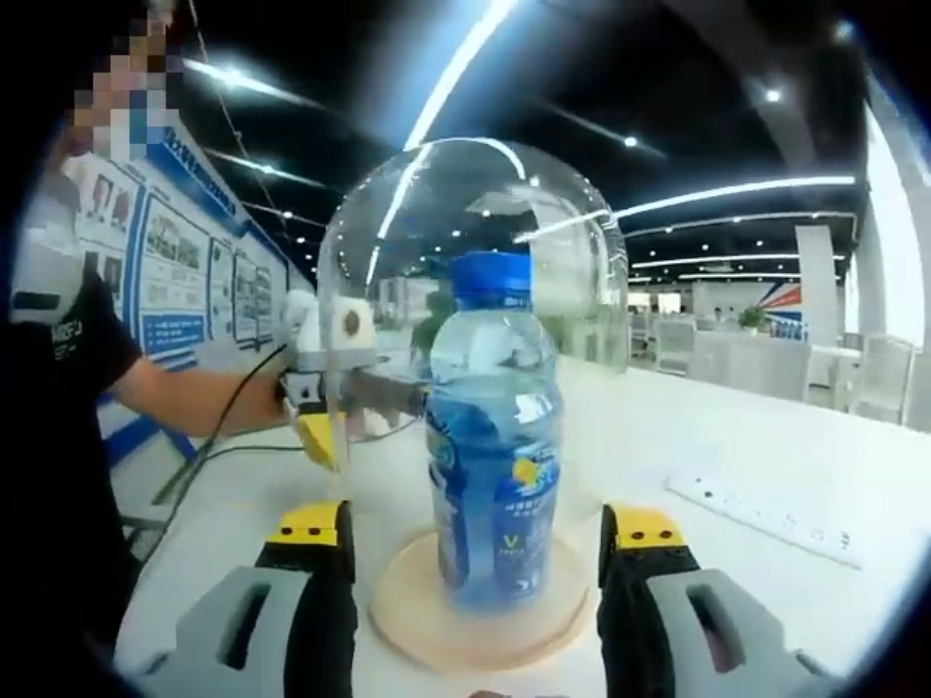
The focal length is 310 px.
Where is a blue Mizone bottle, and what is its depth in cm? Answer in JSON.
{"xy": [496, 400], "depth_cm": 12.4}
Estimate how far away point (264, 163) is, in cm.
228.5
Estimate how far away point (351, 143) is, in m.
2.36
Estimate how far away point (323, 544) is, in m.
0.07
